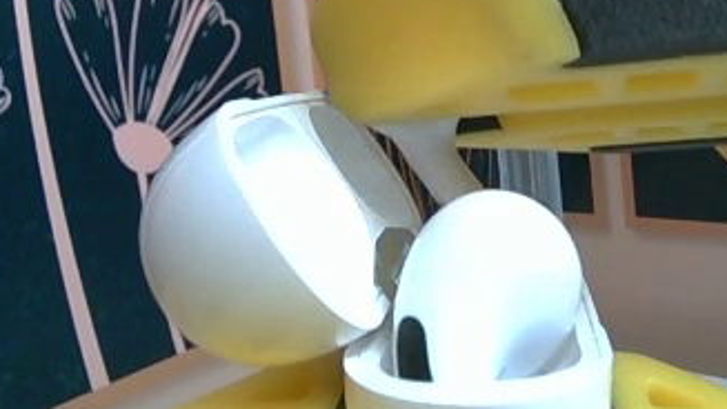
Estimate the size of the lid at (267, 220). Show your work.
Physical size: about 2.2 cm
Endpoints: (209, 121), (341, 345)
Apparent size = sqrt((341 - 209)^2 + (345 - 121)^2) = 260 px
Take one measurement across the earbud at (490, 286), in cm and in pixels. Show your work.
Physical size: about 1.6 cm
Endpoints: (399, 286), (581, 286)
Apparent size = 581 - 399 = 182 px
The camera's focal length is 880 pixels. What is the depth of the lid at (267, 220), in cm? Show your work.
Distance = focal length * physical size / apparent size = 880 * 2.2 / 260 = 7.4 cm
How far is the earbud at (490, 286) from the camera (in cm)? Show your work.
Distance = focal length * physical size / apparent size = 880 * 1.6 / 182 = 7.7 cm
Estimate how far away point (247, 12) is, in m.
0.608
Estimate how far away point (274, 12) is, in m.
0.626
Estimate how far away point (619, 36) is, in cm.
7.8
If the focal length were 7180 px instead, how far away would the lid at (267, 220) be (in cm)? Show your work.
Distance = focal length * physical size / apparent size = 7180 * 2.2 / 260 = 60.8 cm
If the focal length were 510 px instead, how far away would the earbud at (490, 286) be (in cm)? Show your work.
Distance = focal length * physical size / apparent size = 510 * 1.6 / 182 = 4.5 cm
